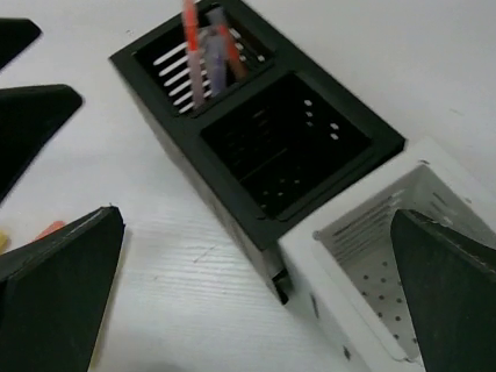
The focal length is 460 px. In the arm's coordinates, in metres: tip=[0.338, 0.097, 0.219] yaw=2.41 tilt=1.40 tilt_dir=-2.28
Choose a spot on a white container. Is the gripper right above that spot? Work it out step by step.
White container: pixel (339, 274)
Spot straight below the gripper: (299, 336)
Error right in the image ≈ 0.029 m
Error up in the image ≈ 0.007 m
Image right, in the arm's axes = (cos(yaw), sin(yaw)) = (cos(2.41), sin(2.41)) = (-0.744, 0.668)
Image up, in the arm's axes = (-sin(yaw), cos(yaw)) = (-0.668, -0.744)
Move = error right · image right + error up · image up = 0.029 · (-0.744, 0.668) + 0.007 · (-0.668, -0.744) = (-0.026, 0.014) m
Target = tip + move = (0.338, 0.097) + (-0.026, 0.014) = (0.312, 0.111) m
Length of the move = √((-0.026)² + 0.014²) = 0.030 m
Lined up (within 0.02 m)? 0.030 ≥ 0.02, so no
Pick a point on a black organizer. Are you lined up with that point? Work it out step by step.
Black organizer: pixel (285, 138)
Spot straight below the gripper: (299, 336)
Error right in the image ≈ -0.001 m
Error up in the image ≈ 0.136 m
Image right, in the arm's axes = (cos(yaw), sin(yaw)) = (cos(2.41), sin(2.41)) = (-0.744, 0.668)
Image up, in the arm's axes = (-sin(yaw), cos(yaw)) = (-0.668, -0.744)
Move = error right · image right + error up · image up = -0.001 · (-0.744, 0.668) + 0.136 · (-0.668, -0.744) = (-0.090, -0.102) m
Target = tip + move = (0.338, 0.097) + (-0.090, -0.102) = (0.248, -0.005) m
Length of the move = √((-0.090)² + (-0.102)²) = 0.136 m
Lined up (within 0.02 m)? 0.136 ≥ 0.02, so no
